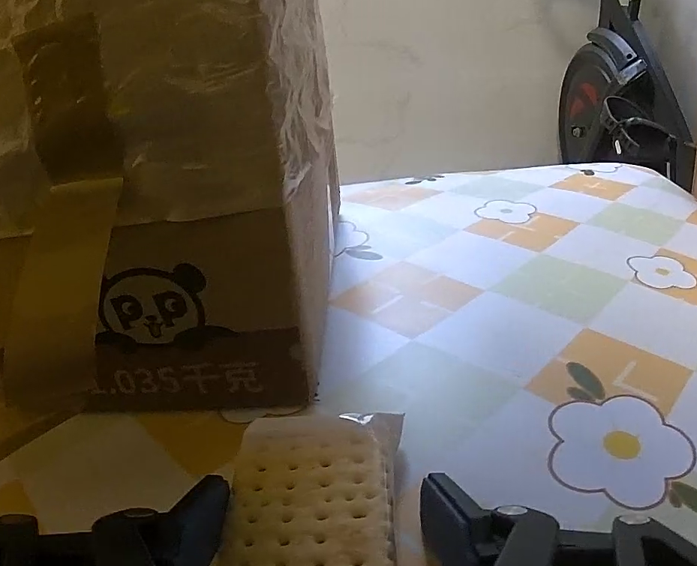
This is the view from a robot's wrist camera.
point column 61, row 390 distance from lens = 15cm.
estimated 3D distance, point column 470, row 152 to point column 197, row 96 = 158cm.
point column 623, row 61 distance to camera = 106cm.
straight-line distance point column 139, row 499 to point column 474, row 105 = 159cm.
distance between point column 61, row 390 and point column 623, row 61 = 126cm.
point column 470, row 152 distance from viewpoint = 164cm.
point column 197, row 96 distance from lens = 15cm.
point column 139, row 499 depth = 17cm.
